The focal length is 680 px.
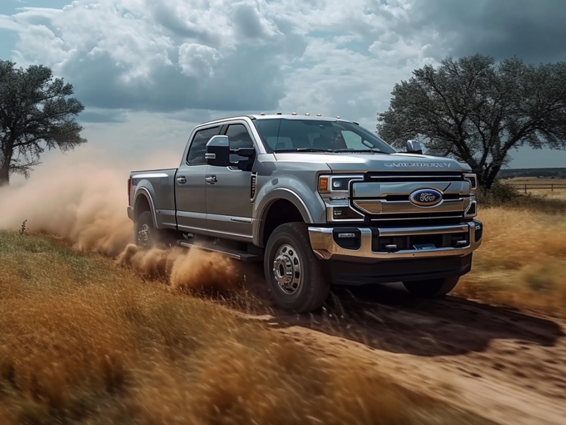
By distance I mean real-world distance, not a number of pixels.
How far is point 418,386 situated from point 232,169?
4080 millimetres

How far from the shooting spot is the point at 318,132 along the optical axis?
317 inches

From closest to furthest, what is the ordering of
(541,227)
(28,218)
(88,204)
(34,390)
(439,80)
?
(34,390) → (541,227) → (88,204) → (28,218) → (439,80)

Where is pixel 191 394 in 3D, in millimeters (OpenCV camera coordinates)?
(-538, 1070, 3991)

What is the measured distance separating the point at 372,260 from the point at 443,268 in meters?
0.92

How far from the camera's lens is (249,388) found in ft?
12.9

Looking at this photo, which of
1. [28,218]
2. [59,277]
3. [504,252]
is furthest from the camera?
[28,218]

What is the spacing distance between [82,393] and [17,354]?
795 millimetres

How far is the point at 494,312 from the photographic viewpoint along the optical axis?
7.11 meters

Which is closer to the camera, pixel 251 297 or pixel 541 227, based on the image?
pixel 251 297

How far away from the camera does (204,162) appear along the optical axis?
8868 millimetres

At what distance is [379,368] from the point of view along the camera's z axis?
16.4 ft

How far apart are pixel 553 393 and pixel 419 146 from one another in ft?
14.2

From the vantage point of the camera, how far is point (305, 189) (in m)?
6.63

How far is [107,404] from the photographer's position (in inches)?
162

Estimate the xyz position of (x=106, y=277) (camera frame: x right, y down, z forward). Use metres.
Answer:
(-2.05, 0.75, 7.82)

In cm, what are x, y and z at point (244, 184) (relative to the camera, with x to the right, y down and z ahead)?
(-44, -32, 770)

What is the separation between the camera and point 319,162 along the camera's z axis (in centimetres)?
656

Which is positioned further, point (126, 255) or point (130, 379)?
point (126, 255)

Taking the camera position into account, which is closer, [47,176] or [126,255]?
[126,255]

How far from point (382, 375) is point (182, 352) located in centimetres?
143

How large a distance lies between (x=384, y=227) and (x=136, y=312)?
94.7 inches

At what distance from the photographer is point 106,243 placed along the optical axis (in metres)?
13.4
